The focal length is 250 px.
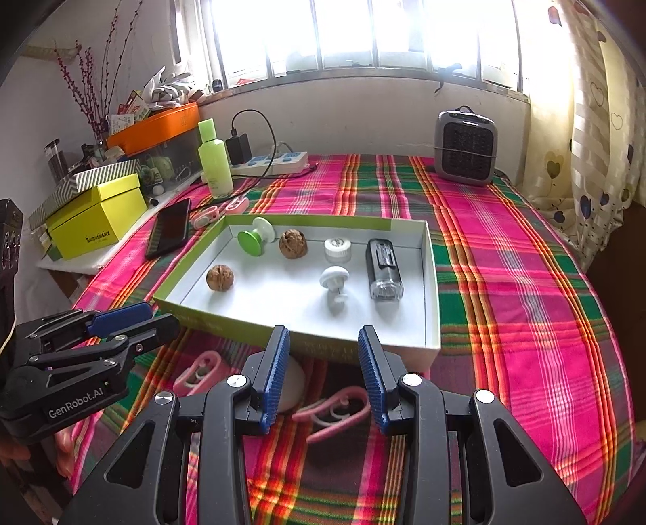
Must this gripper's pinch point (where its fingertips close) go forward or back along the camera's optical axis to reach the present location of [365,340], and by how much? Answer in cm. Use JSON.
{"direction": "back", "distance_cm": 2.3}

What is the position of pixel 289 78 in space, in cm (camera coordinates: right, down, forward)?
(-8.3, -50.1, 49.8)

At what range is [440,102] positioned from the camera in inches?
18.40

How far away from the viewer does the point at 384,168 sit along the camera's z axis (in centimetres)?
45.5

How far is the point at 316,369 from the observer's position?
0.566 feet

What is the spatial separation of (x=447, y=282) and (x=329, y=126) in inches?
21.22

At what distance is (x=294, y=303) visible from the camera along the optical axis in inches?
8.70

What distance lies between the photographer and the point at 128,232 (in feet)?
1.348

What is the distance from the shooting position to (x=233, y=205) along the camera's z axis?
362 millimetres

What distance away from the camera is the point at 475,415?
0.057 m

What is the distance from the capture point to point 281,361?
98 millimetres

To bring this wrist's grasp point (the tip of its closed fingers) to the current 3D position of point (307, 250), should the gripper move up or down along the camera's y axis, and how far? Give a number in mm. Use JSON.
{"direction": "up", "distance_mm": 60}

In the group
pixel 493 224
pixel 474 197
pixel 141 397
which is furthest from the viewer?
pixel 474 197

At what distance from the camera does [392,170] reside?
1.455 ft

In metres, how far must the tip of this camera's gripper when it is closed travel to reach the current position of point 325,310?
0.082

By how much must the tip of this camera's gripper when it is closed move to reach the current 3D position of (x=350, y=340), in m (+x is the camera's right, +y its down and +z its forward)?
(0.017, 0.006, 0.018)

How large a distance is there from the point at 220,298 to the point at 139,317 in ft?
0.299

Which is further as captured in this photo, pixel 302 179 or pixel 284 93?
pixel 284 93

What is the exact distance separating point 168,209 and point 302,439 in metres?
0.454

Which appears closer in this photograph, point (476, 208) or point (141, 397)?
point (141, 397)

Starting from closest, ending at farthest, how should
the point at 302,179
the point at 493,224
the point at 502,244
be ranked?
the point at 502,244 < the point at 493,224 < the point at 302,179

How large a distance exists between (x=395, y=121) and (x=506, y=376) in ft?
1.998

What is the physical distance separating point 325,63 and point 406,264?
1.921 feet

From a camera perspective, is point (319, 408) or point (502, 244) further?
point (502, 244)

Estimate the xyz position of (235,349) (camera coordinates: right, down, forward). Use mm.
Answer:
(-72, 65, 192)

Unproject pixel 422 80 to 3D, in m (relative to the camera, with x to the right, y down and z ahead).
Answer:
(0.249, -0.470, 0.442)

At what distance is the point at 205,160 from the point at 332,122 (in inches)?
13.92
